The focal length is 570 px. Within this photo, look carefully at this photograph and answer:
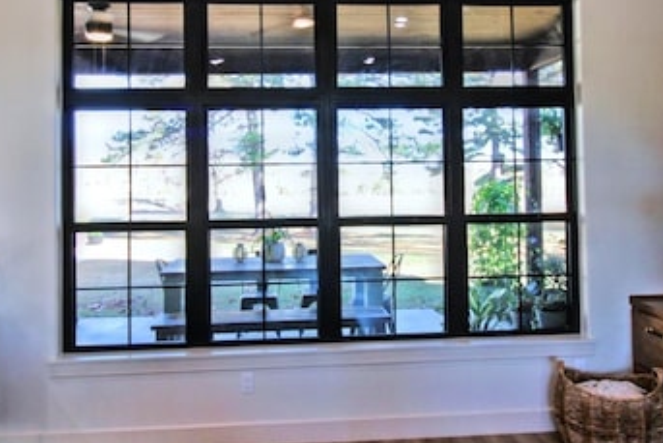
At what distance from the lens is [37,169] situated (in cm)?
318

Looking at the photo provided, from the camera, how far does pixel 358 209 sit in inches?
138

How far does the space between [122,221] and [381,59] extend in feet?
6.02

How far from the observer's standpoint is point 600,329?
3565 millimetres

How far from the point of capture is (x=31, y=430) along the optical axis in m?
3.23

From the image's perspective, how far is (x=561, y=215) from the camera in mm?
3615

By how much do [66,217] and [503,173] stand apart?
2643 mm

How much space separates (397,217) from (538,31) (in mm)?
1482

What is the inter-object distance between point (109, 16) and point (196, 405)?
232cm

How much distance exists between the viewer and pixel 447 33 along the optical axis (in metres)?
3.48

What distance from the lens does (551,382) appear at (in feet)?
11.6

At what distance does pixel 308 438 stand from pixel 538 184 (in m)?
2.06

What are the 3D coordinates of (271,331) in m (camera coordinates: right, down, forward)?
(-0.36, 0.65, 3.50)

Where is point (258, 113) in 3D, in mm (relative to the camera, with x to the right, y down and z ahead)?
(-444, -657, 3396)

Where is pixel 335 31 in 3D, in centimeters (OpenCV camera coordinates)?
(2, -115, 340)

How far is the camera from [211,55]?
132 inches

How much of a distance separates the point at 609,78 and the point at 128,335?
327 centimetres

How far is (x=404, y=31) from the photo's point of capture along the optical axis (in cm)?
348
